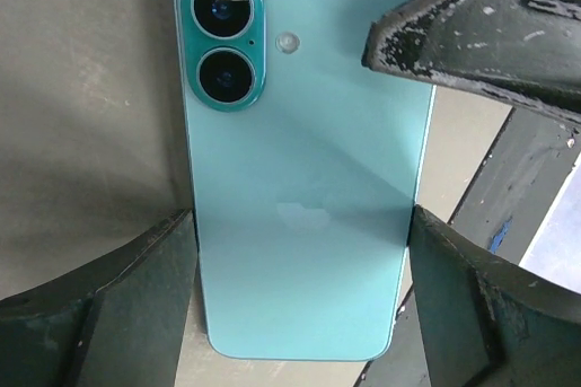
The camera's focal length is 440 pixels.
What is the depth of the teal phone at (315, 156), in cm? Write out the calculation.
Real size ~ 6.8 cm
Edges: (190, 153), (421, 159)
Size in the image = sqrt((421 - 190)**2 + (159 - 153)**2) = 231 px
Depth = focal length * real size / size in the image = 440 * 6.8 / 231 = 13.0 cm
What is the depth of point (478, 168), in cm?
26.4
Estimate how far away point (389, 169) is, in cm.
13.2
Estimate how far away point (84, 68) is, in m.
0.116
